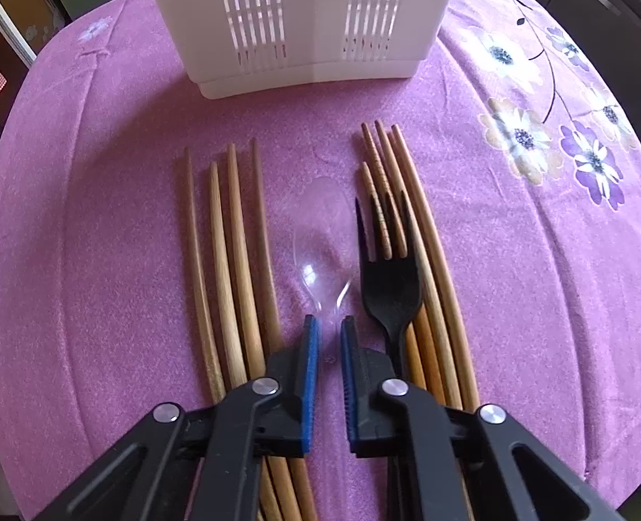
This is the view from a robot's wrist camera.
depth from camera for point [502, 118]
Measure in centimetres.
16.0 cm.
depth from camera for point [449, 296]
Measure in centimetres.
13.2 cm.
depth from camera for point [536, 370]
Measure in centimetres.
12.6 cm.
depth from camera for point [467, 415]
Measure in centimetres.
7.2 cm.
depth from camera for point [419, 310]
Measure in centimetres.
12.9 cm.
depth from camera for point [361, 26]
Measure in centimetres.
12.0 cm.
